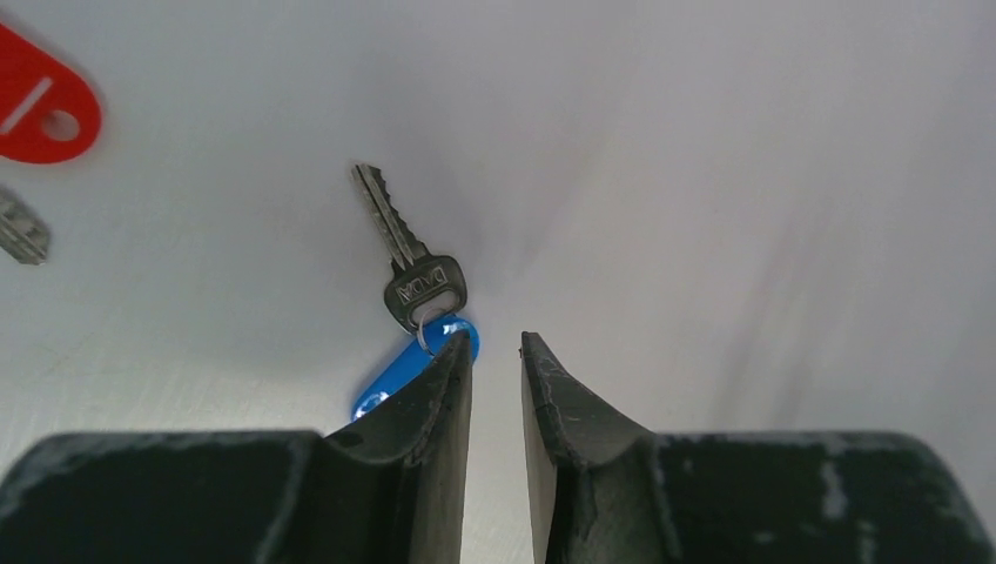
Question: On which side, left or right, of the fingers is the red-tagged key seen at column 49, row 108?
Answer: left

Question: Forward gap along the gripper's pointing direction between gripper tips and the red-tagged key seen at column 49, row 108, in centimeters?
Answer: about 1.3 cm

